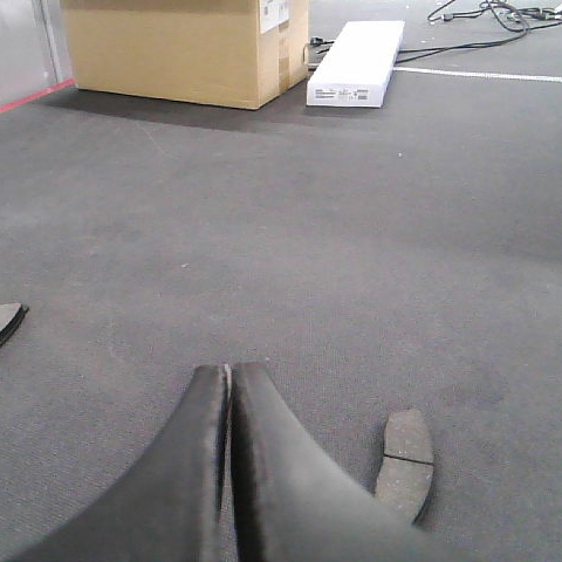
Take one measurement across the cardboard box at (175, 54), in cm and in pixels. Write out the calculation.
True span ~ 49.4 cm
Opposite edges: (70, 54), (303, 54)
Span in pixels = 303 - 70 = 233 px
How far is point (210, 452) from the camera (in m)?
0.089
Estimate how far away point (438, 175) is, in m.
0.809
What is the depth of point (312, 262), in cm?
63.3
